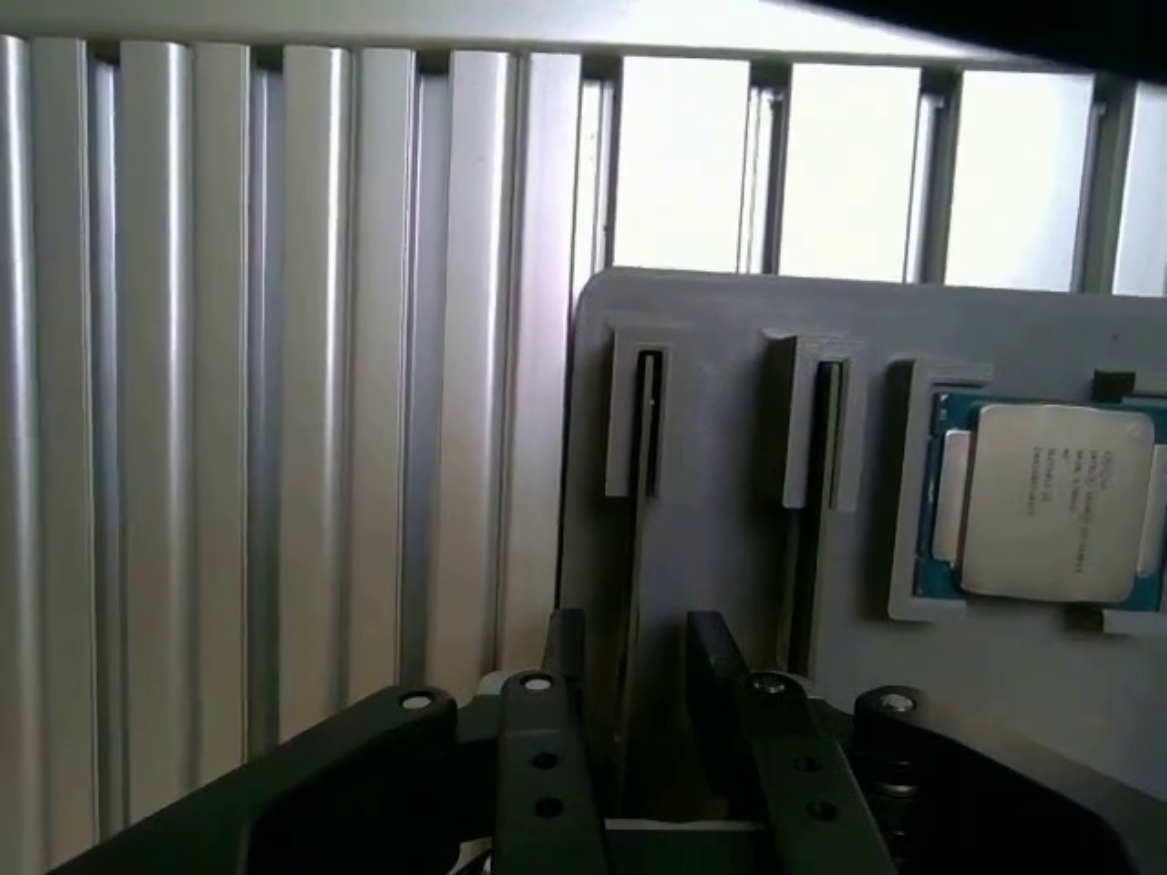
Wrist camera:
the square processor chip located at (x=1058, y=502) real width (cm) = 3.9
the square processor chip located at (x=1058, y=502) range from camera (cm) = 15.2
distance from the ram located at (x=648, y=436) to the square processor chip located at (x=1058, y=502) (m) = 0.090
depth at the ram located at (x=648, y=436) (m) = 0.146
